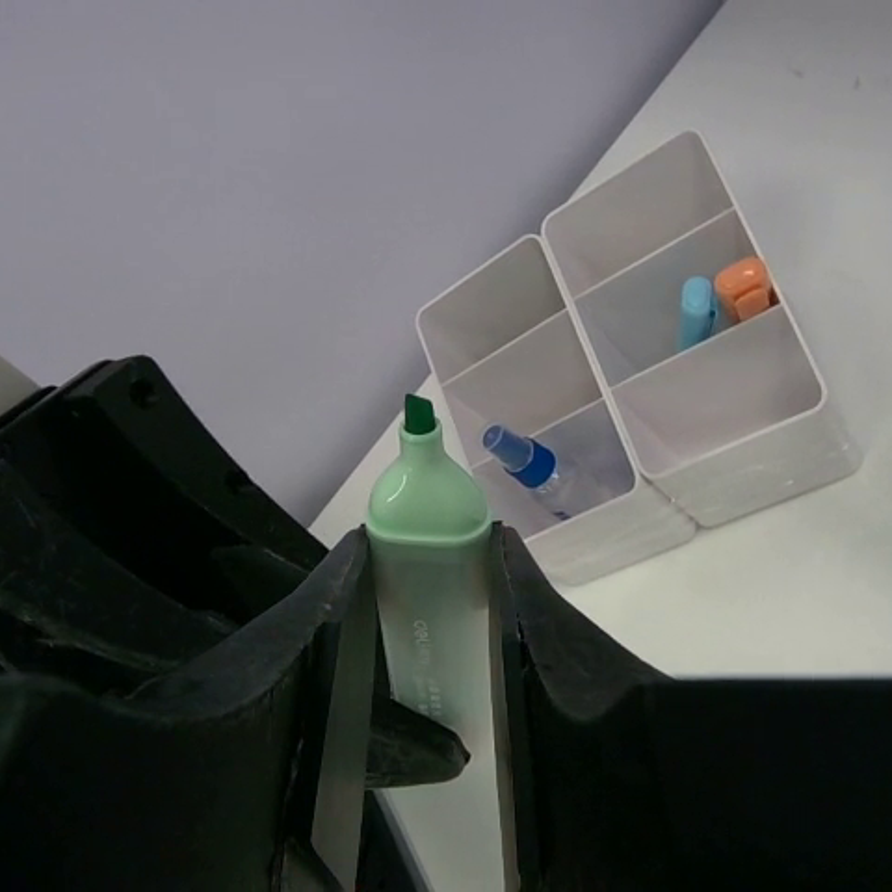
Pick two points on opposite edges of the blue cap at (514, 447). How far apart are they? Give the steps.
Physical size ≈ 4.2 cm
Opposite edges: (492, 425), (548, 481)
Size in pixels = √((548 − 492)² + (481 − 425)²) = 79 px
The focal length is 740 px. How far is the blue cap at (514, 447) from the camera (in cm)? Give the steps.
Distance = focal length × physical size ÷ size in pixels = 740 × 4.2 ÷ 79 = 39.3 cm
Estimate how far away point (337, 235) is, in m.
0.580
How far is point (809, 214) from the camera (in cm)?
46.3
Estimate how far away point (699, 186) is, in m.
0.388
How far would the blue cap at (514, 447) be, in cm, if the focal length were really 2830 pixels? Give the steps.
Distance = focal length × physical size ÷ size in pixels = 2830 × 4.2 ÷ 79 = 150.5 cm
